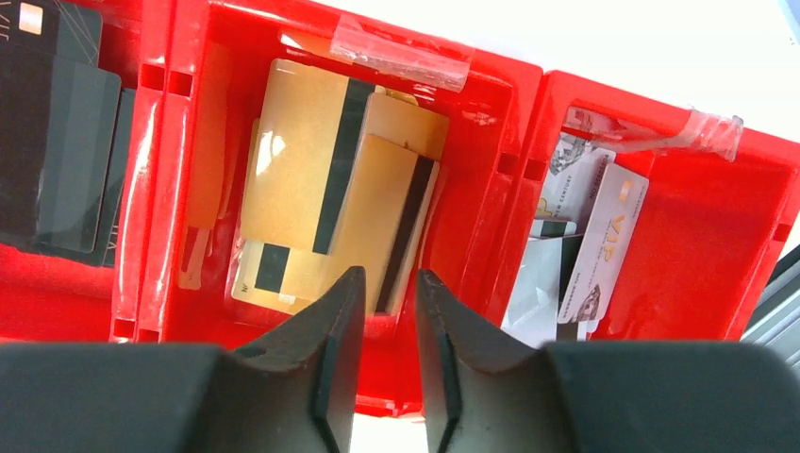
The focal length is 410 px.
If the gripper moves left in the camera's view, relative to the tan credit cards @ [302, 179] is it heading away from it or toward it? toward it
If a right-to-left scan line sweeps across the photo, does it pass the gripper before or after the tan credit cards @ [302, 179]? before
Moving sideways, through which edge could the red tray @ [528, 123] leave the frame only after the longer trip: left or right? left
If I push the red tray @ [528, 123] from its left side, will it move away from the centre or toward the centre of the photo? away from the centre
